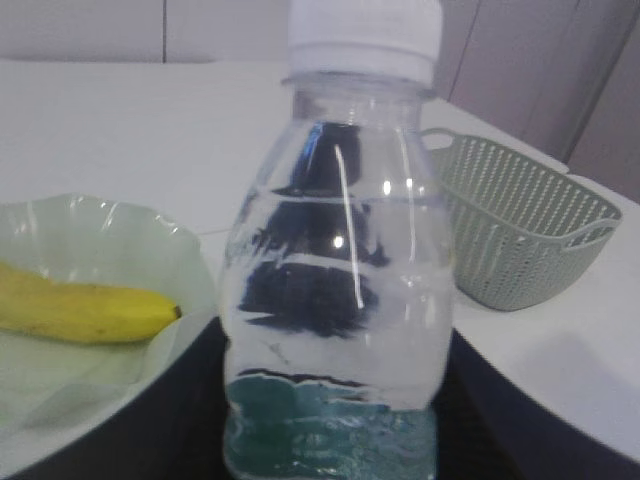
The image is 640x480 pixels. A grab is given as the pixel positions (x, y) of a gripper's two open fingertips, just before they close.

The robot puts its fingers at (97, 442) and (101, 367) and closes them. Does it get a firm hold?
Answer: Yes

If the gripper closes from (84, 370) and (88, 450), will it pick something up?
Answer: Yes

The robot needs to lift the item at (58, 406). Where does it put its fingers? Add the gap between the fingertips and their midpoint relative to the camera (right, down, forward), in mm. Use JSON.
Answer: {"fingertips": [[77, 379], [94, 435]], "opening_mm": 45, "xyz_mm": [-144, 112, 304]}

